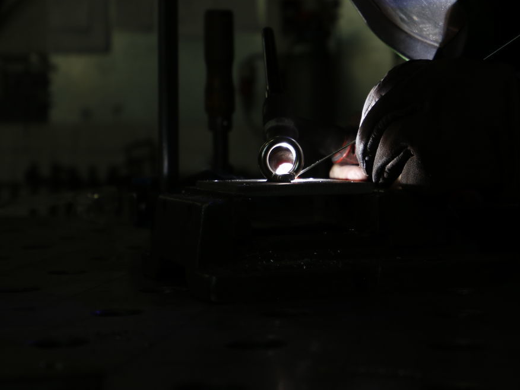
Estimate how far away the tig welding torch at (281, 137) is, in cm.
160.7
